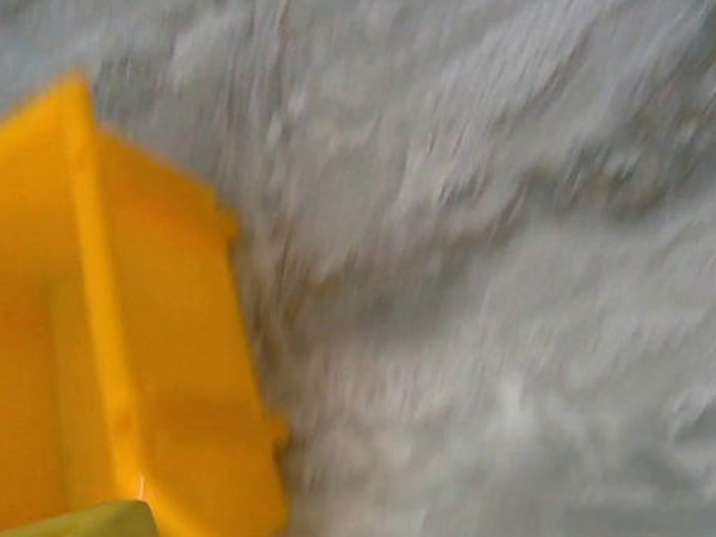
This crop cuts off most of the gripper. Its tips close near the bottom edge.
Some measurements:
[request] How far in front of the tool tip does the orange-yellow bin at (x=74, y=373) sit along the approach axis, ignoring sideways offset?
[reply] 0.160 m
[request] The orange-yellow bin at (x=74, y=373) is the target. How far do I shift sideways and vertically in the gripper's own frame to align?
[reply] 0.167 m to the left; 0.074 m down
